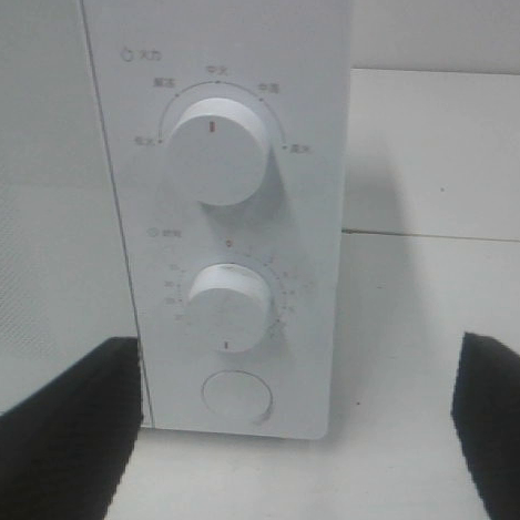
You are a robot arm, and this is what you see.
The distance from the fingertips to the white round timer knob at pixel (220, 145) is 0.104 m.
